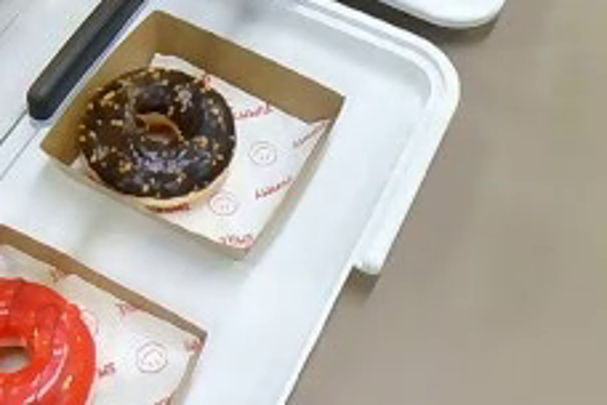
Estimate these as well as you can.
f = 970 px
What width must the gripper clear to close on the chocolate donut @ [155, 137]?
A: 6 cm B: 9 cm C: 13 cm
B
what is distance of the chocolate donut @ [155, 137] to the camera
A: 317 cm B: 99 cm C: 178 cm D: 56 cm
D
